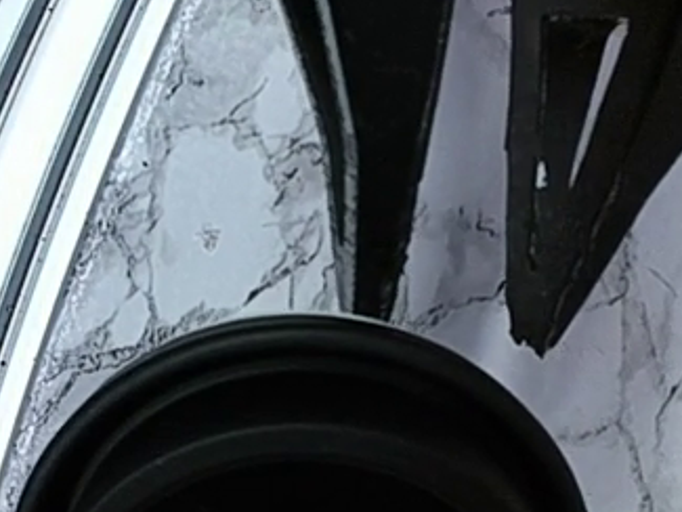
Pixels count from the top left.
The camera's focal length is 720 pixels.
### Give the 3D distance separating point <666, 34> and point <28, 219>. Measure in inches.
7.3

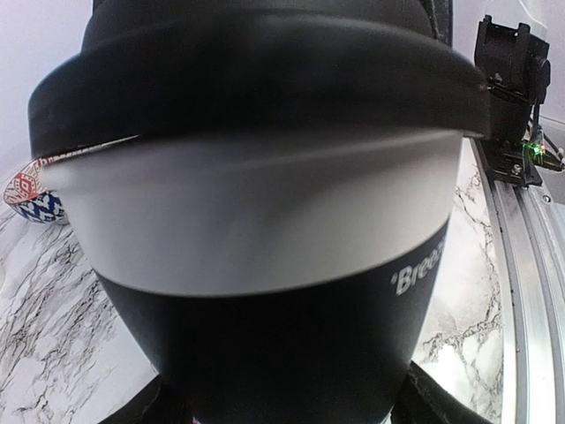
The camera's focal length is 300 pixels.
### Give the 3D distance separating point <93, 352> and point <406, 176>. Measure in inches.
7.6

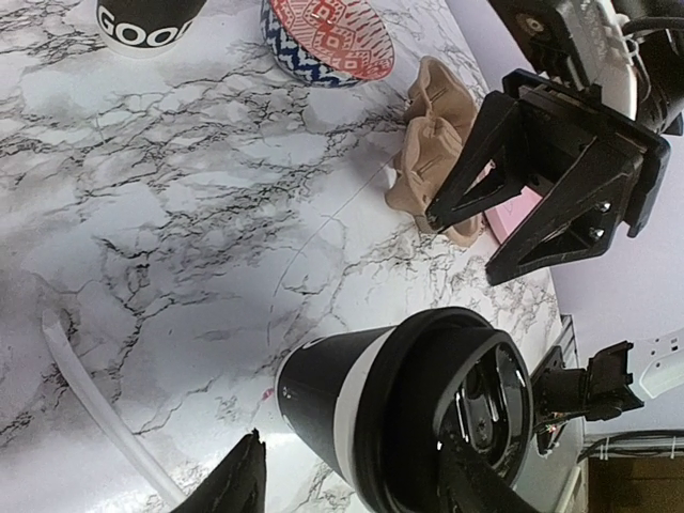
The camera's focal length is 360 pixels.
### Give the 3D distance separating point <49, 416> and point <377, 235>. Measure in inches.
9.9

